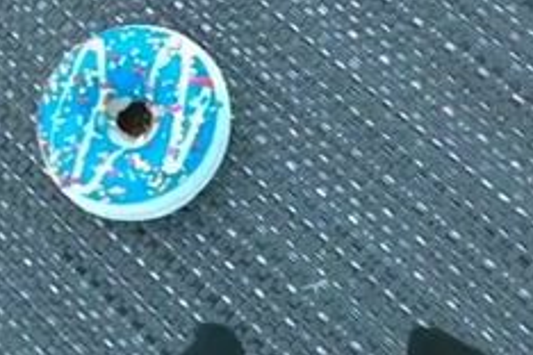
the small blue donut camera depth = 7.0 inches
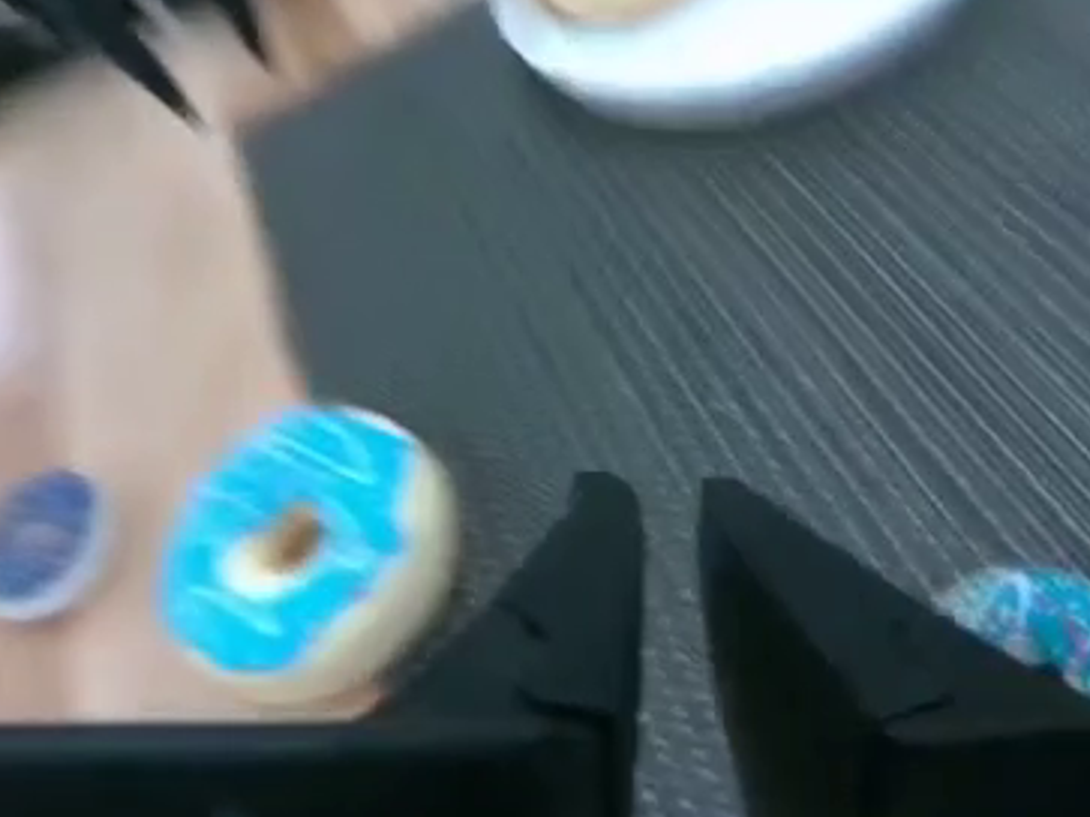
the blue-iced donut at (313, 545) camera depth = 10.2 inches
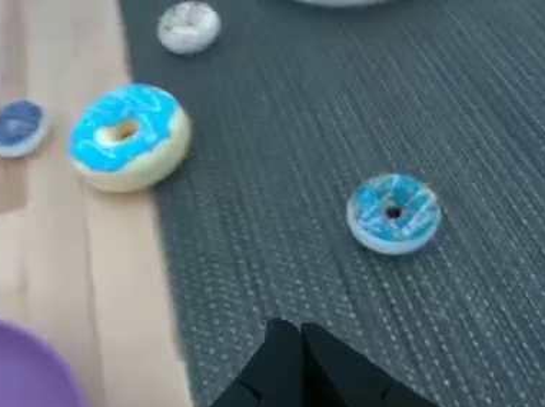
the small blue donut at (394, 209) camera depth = 9.9 inches
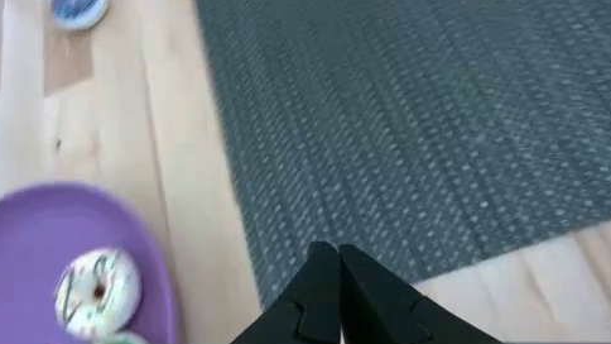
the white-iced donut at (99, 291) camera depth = 8.5 inches
